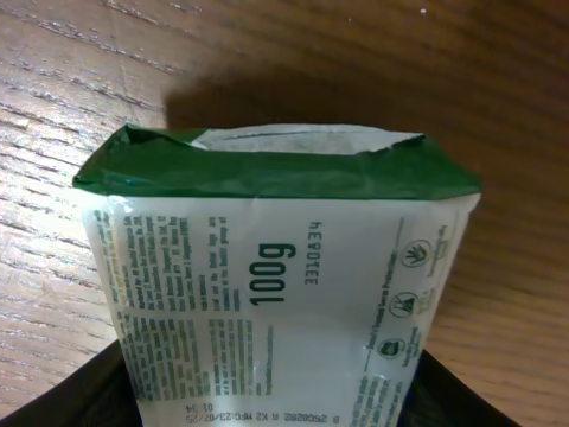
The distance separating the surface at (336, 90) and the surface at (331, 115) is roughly 0.5 centimeters.
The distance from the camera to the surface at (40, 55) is 6.8 centimeters.
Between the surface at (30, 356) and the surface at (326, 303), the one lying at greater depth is the surface at (30, 356).
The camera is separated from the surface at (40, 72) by 6.9 centimeters.
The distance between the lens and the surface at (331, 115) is 7.7 centimeters.
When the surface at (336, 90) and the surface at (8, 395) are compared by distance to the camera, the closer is the surface at (336, 90).
